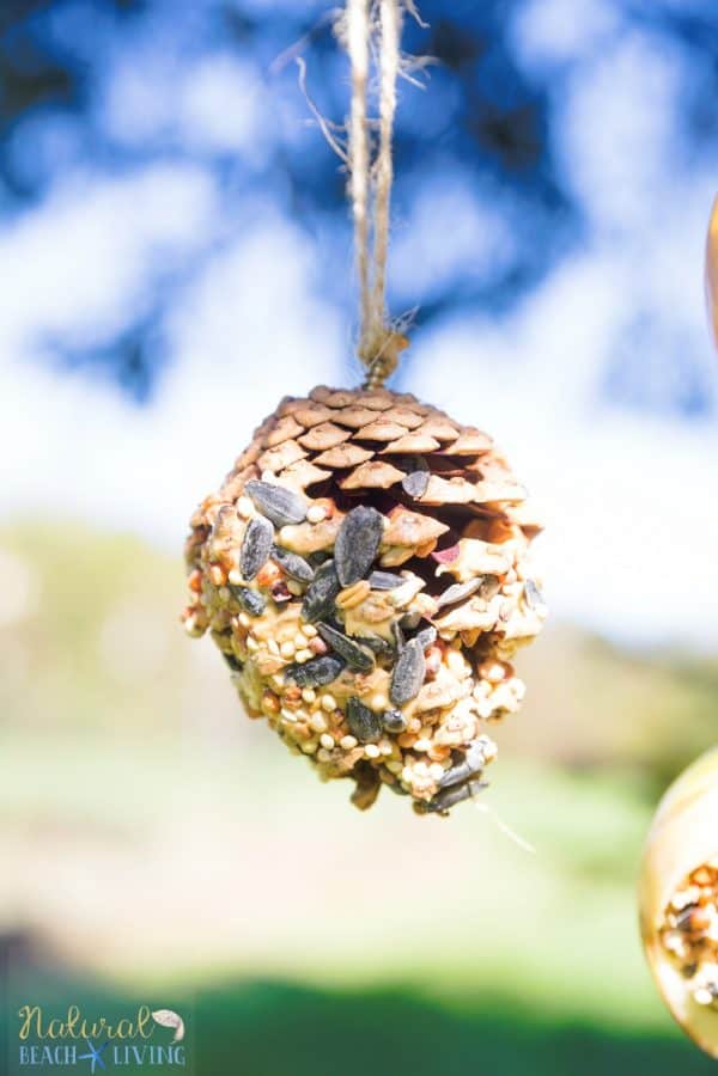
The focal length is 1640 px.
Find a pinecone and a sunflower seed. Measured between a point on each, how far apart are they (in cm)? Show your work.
Pinecone: pixel (371, 591), depth ≈ 25.8 cm
Sunflower seed: pixel (358, 544), depth ≈ 25.8 cm
Gap across the image ≈ 0.8 cm
Depth gap = 25.8 - 25.8 = 0.0 cm
Straight-line distance = sqrt(gap across the image^2 + depth gap^2) = sqrt(0.8^2 + 0.0^2) = 0.8 cm
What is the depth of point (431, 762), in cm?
26.9
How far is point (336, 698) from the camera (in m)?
0.264
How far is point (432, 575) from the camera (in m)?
0.267
